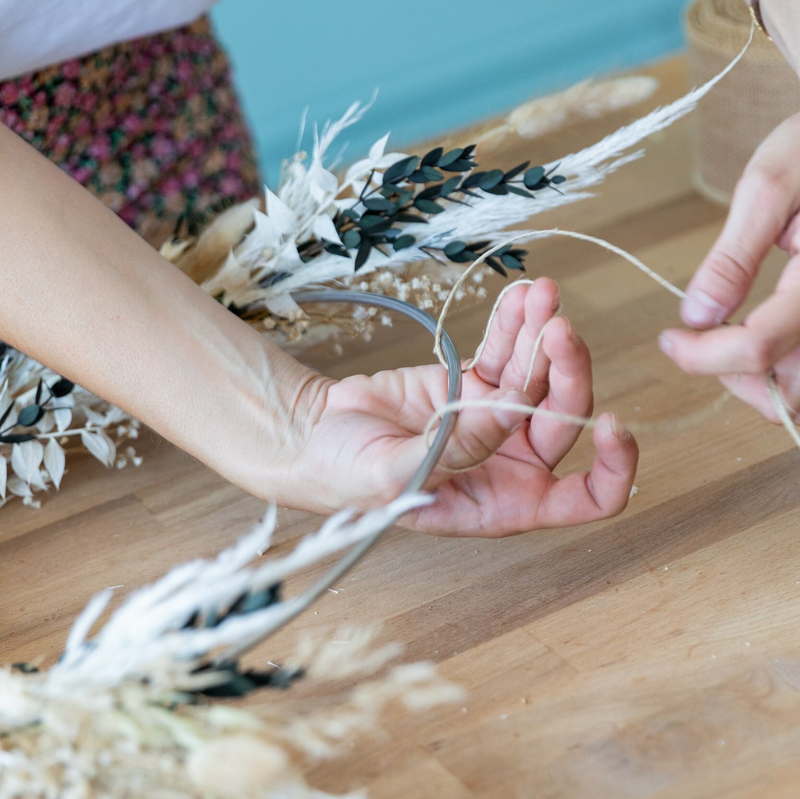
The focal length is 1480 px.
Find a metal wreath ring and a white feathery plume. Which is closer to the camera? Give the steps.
Metal wreath ring: at (422, 468), depth: about 65.5 cm
White feathery plume: at (491, 205), depth: about 83.6 cm
Compare the depths: 65.5 < 83.6
Closer to the camera: metal wreath ring
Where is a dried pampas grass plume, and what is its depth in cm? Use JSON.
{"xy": [568, 109], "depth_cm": 88.3}
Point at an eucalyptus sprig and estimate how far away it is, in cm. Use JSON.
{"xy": [425, 200], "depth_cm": 84.5}
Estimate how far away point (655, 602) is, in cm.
69.1
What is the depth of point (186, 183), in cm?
110.8
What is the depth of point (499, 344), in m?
0.757
